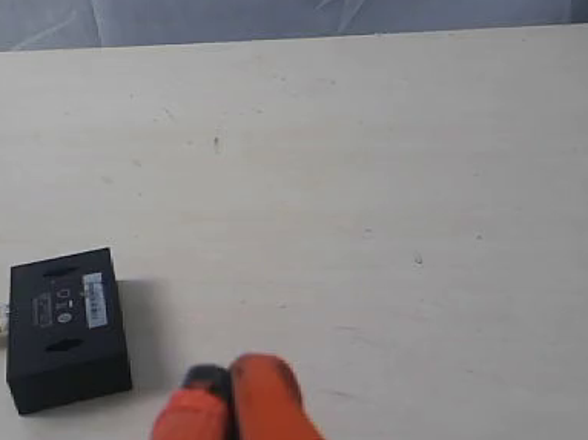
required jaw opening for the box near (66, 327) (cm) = 5.5
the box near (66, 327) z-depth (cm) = 35.9
